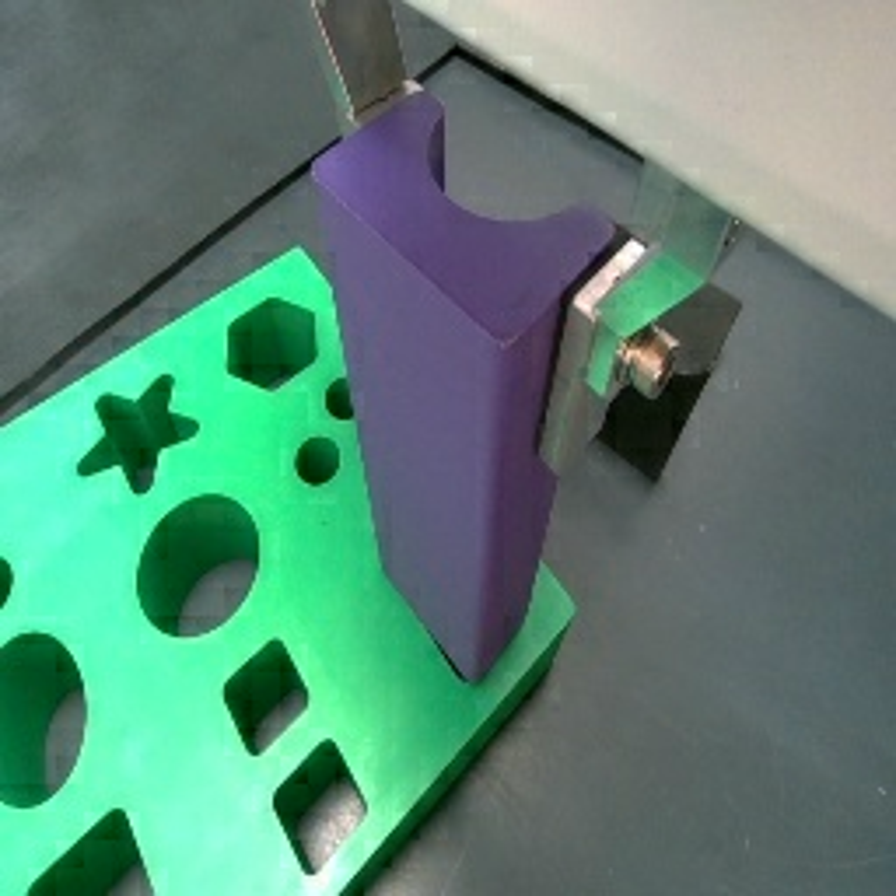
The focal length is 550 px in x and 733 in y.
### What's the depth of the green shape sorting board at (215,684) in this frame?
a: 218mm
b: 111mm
a

